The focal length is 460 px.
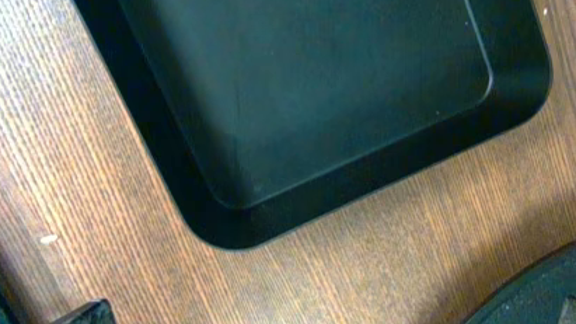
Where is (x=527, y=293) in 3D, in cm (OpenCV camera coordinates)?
(14.7, 8.1, 26.2)

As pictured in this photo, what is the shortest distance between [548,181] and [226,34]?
204 mm

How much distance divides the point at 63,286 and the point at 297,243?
122mm

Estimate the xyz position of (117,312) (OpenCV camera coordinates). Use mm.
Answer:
(-89, 79, 253)

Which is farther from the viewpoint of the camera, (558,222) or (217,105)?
(558,222)

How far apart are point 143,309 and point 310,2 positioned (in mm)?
184

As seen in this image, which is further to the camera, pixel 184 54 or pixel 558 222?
pixel 558 222

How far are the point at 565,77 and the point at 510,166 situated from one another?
6.2 centimetres

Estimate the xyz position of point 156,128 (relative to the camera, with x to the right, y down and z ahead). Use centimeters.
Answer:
(-6.0, -1.6, 21.9)

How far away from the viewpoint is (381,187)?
218 mm

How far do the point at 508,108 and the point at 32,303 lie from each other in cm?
26.8

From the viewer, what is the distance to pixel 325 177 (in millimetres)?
245

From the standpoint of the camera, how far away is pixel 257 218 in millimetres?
237

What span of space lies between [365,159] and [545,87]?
9.8 cm

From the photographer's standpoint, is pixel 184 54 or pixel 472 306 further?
pixel 472 306

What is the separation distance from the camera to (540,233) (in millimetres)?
263

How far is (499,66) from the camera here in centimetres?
23.9

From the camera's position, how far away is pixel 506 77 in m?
0.24

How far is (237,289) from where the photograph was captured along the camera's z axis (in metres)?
0.26

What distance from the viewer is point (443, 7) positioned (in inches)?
9.41

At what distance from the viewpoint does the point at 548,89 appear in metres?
0.21
